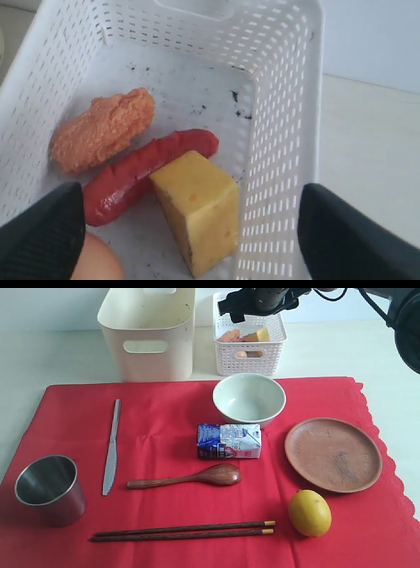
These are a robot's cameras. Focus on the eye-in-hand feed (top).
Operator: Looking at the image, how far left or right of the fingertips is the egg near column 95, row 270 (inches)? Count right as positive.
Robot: -1.8
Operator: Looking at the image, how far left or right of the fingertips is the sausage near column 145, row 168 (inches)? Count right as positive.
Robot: -1.1
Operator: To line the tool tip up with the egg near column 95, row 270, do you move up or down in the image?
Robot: down
